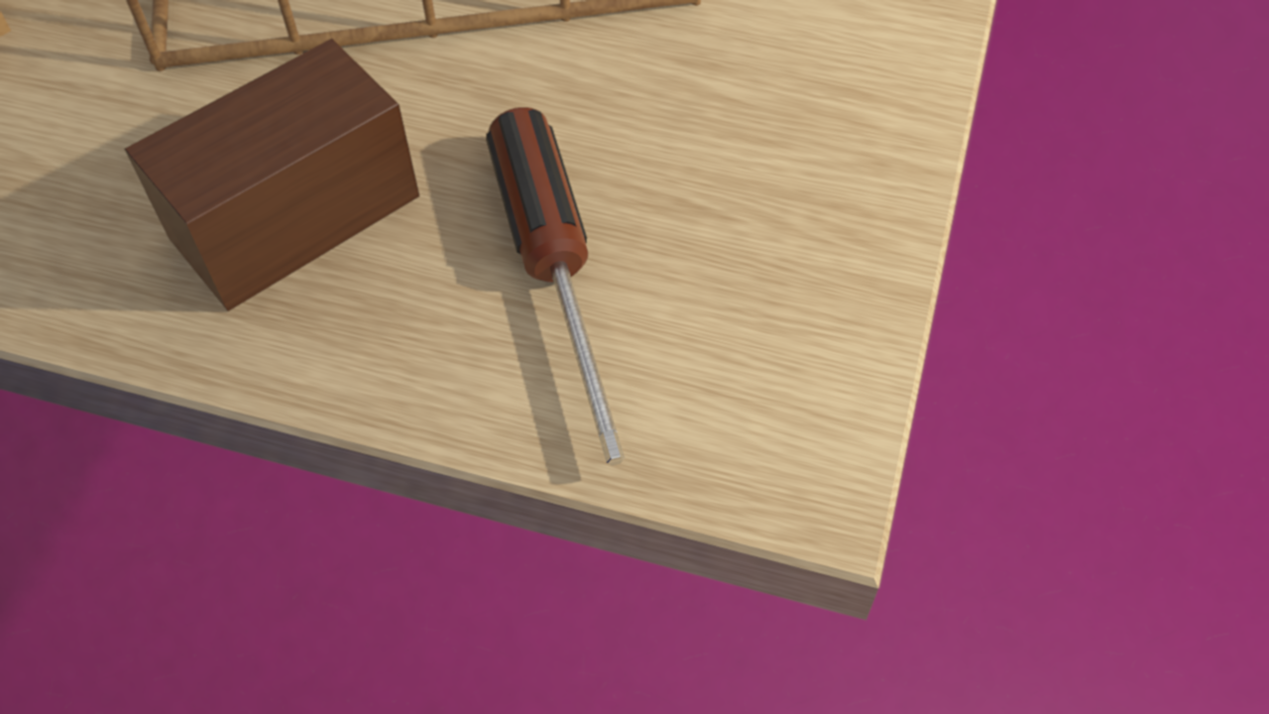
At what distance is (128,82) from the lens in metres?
0.51

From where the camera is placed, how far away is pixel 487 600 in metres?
1.21

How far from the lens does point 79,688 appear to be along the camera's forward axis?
1.16 metres

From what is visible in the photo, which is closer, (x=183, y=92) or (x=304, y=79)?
(x=304, y=79)

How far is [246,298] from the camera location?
0.45 meters

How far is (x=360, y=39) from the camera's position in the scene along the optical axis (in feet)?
1.70

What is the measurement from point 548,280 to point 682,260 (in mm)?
50

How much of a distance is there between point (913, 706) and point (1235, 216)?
2.355 ft

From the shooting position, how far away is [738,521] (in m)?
0.40

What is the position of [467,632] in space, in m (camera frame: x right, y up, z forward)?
(-0.156, -0.258, 1.190)

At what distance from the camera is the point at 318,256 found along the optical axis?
0.46 m

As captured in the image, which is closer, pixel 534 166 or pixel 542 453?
pixel 542 453

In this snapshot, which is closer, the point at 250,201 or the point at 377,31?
the point at 250,201

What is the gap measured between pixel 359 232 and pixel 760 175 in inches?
5.97

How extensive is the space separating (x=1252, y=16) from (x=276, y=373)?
1.58 metres

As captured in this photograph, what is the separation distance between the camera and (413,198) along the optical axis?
18.69 inches

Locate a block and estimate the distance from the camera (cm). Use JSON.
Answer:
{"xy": [278, 172], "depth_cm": 41.9}

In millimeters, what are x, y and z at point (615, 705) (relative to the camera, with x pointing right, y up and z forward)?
(-18, -316, 1151)
